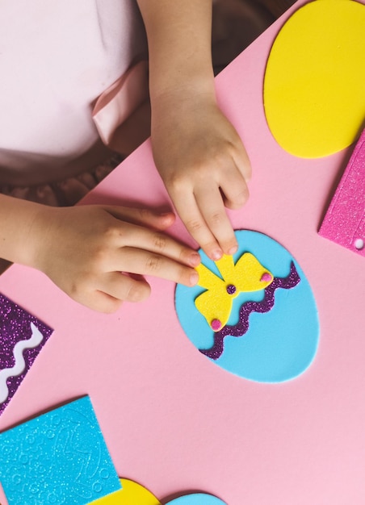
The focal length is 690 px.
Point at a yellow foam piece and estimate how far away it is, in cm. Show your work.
Position in the image: (232, 277)
Edge pixels: (199, 310), (258, 260)
Size in pixels = √((258 - 199)² + (310 - 260)²) = 77 px
Real size ≈ 5.5 cm
Depth = focal length · real size / size in pixels = 690 · 5.5 / 77 = 49.3 cm
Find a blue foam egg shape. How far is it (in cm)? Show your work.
Position in the image: (267, 327)
Edge pixels: (241, 230), (272, 381)
Size in pixels = √((272 - 241)² + (381 - 230)²) = 154 px
Real size ≈ 10.9 cm
Depth = focal length · real size / size in pixels = 690 · 10.9 / 154 = 48.8 cm
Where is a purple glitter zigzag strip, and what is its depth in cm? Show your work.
Position in the image: (251, 309)
Edge pixels: (205, 355), (296, 271)
Size in pixels = √((296 - 205)² + (355 - 271)²) = 124 px
Real size ≈ 8.7 cm
Depth = focal length · real size / size in pixels = 690 · 8.7 / 124 = 48.4 cm
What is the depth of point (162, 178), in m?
0.493
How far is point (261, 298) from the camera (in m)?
0.485
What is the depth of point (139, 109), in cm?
57.8
